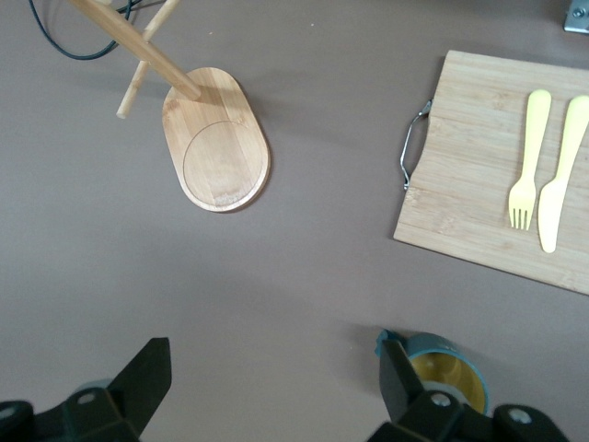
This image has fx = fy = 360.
From where the picture was taken, the point at (545, 182) is about 390 millimeters away.
Seen from the camera, the point at (327, 72) lies at a depth of 480 millimeters.
Between the point at (396, 41) and the point at (402, 145), the distance is 138 millimeters.
Looking through the camera, the point at (396, 41) is about 461 millimeters away.
